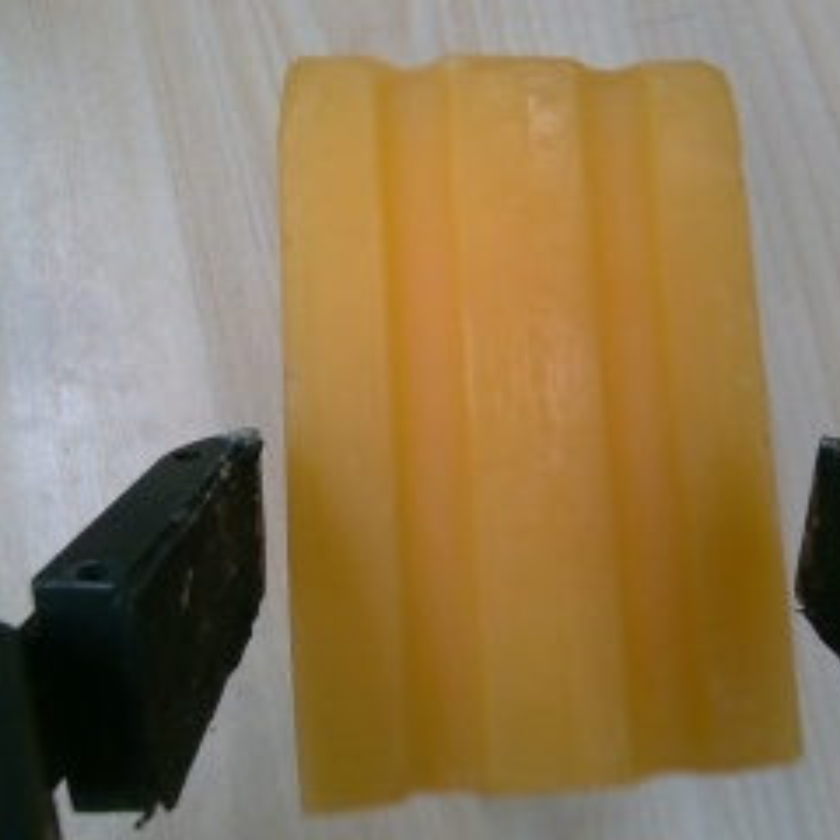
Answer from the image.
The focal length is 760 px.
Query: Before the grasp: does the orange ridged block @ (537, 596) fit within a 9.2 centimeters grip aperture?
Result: yes
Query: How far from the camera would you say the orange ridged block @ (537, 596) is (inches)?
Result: 4.0
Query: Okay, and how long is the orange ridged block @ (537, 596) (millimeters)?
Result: 102
